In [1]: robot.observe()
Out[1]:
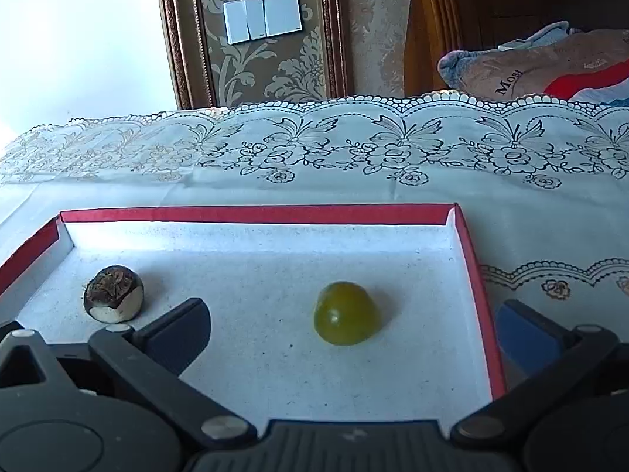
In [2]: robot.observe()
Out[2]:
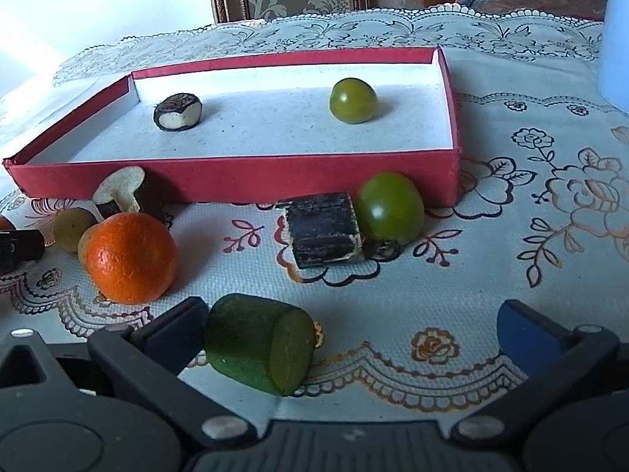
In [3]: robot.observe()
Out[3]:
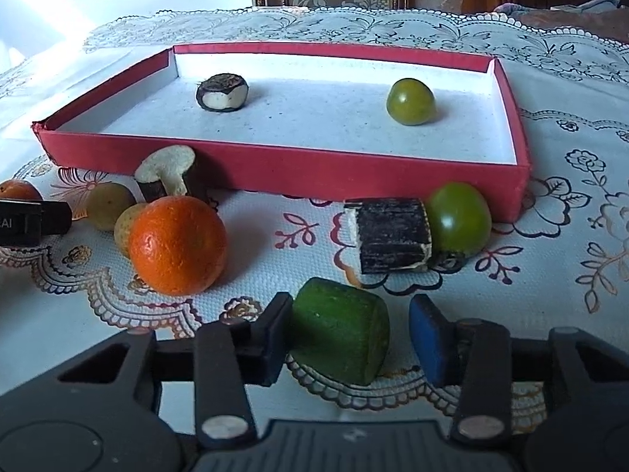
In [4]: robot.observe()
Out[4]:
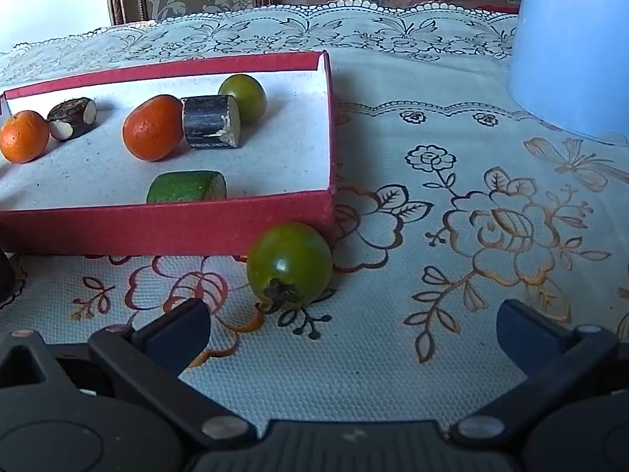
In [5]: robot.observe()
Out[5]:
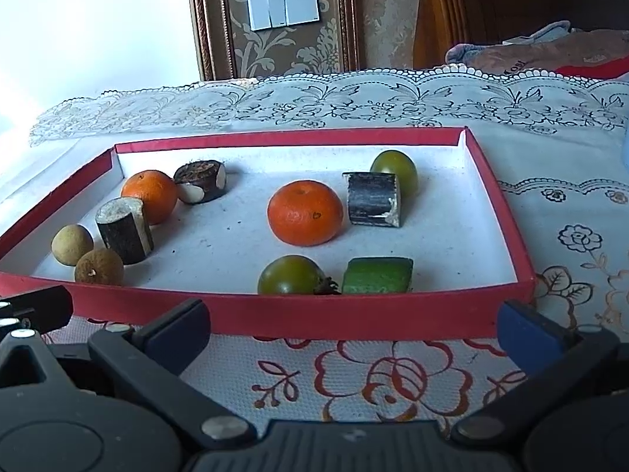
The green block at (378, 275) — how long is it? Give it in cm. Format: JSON {"estimate_cm": 3.0}
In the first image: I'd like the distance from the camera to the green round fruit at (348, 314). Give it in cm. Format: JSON {"estimate_cm": 21.1}
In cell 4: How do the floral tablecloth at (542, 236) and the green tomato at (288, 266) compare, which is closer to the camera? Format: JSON {"estimate": "green tomato"}
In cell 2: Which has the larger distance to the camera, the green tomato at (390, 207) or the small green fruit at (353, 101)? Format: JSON {"estimate": "small green fruit"}
